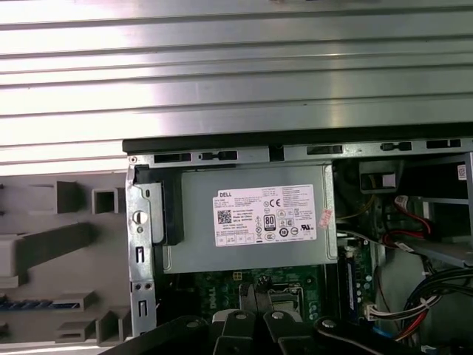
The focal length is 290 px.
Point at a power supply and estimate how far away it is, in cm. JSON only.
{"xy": [247, 225], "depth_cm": 22.2}
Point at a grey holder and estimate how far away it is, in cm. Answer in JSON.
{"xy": [43, 245], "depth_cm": 27.4}
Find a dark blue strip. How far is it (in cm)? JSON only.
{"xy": [36, 305], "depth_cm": 34.8}
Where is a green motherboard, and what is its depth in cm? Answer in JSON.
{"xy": [222, 285], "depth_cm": 35.8}
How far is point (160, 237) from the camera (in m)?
0.209
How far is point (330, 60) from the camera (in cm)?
39.0
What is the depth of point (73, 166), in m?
0.377
